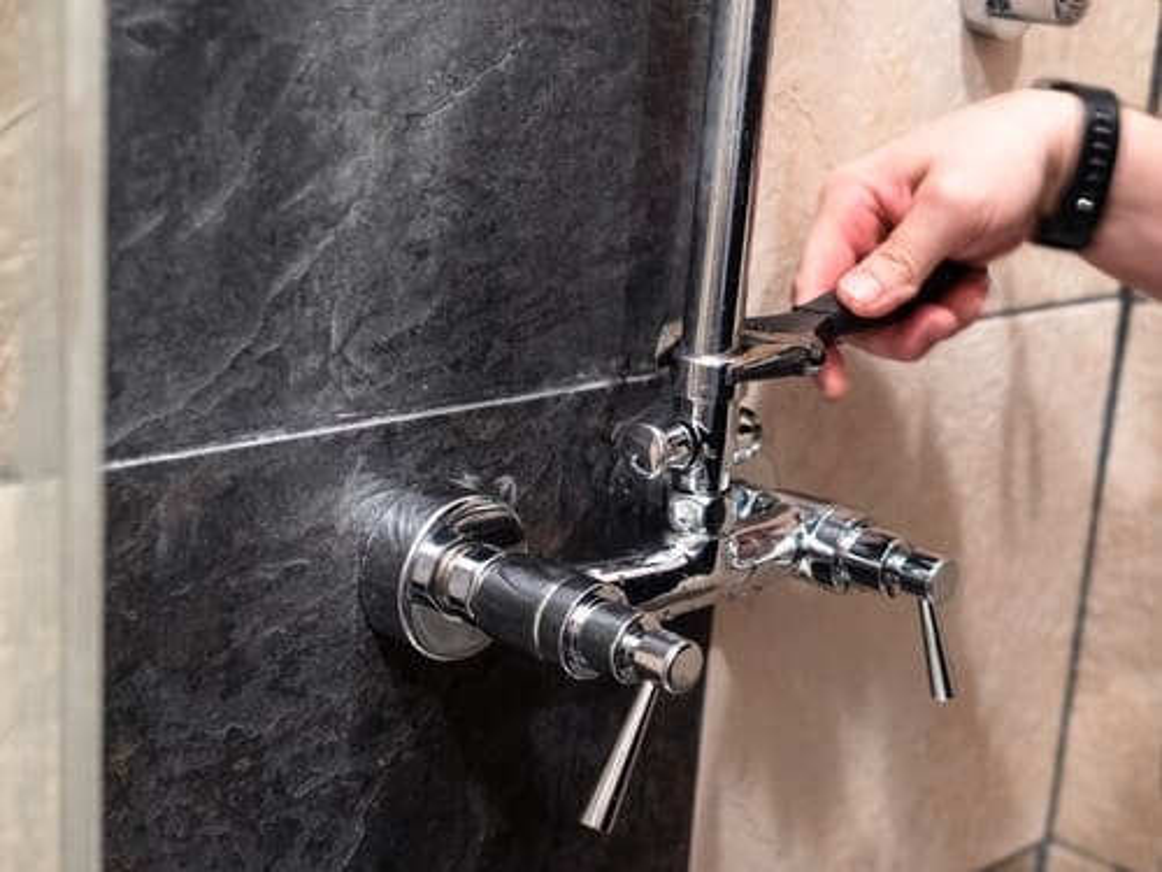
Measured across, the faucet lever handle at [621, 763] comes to 0.9 cm.
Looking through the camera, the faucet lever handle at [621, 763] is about 90.2 cm away.
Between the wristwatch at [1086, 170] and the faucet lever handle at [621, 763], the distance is 32.7 cm.
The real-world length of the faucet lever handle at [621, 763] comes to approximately 5.5 cm.
